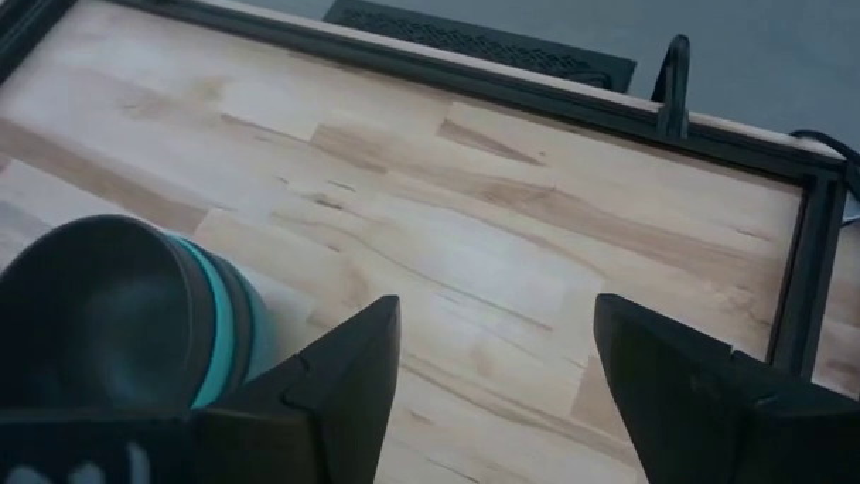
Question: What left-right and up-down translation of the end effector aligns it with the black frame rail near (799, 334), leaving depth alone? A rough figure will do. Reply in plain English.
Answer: That's 219 mm right and 115 mm down.

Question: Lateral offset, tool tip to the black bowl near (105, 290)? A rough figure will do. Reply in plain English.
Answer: 257 mm left, more or less.

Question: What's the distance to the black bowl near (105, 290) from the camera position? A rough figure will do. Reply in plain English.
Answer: Somewhere near 320 mm.

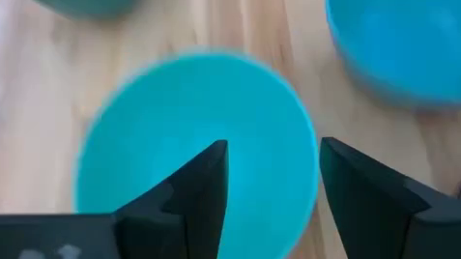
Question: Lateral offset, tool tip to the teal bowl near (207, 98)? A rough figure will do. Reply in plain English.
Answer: 38 mm left, more or less.

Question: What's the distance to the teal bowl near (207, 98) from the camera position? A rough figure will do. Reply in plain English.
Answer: Somewhere near 240 mm.

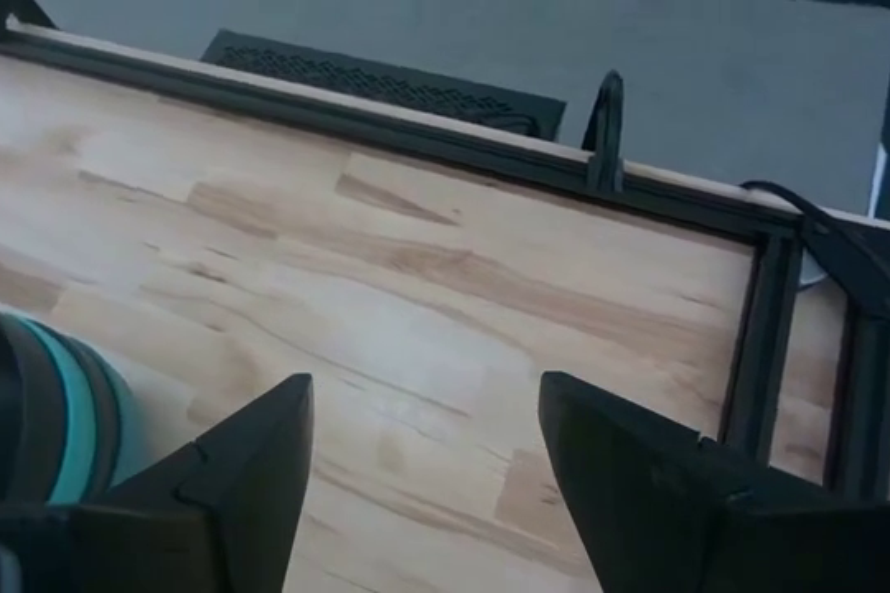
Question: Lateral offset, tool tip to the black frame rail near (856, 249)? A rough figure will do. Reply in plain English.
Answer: 275 mm right, more or less.

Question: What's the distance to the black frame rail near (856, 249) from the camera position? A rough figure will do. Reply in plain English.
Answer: Somewhere near 315 mm.

